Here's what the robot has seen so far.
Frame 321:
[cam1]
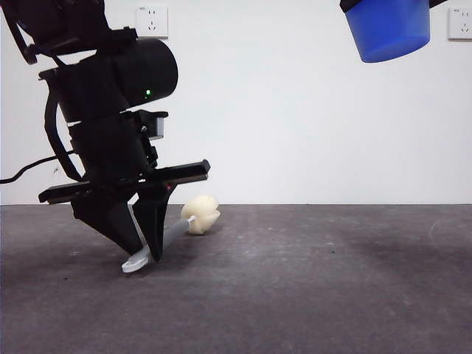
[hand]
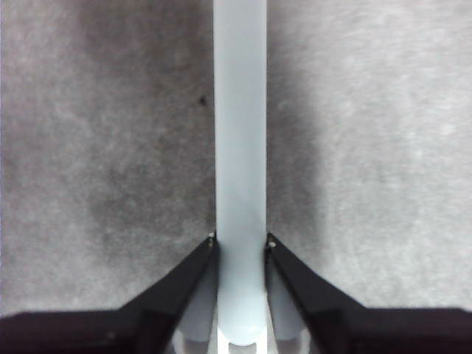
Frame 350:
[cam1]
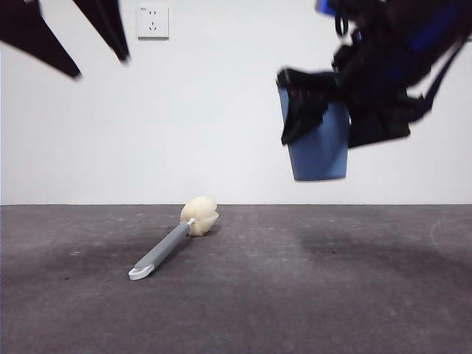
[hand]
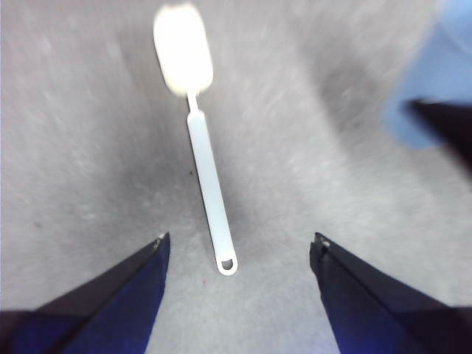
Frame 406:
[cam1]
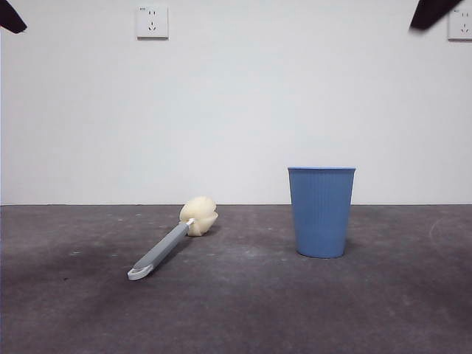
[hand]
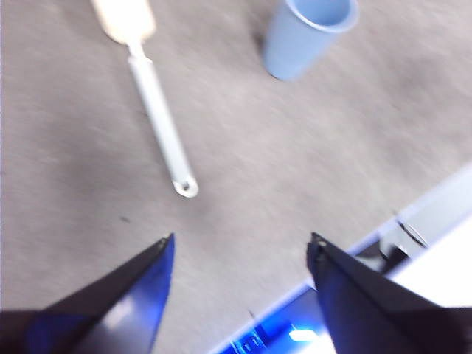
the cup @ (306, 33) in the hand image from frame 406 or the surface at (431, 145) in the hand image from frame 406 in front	the cup @ (306, 33) in the hand image from frame 406
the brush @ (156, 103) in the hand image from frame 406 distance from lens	36 centimeters
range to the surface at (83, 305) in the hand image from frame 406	7 centimeters
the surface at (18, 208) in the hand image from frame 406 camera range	31 centimeters
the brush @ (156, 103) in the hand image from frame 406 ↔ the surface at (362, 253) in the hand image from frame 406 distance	29 centimeters
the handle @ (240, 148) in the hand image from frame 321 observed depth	11 centimeters
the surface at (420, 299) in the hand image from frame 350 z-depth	7 centimeters
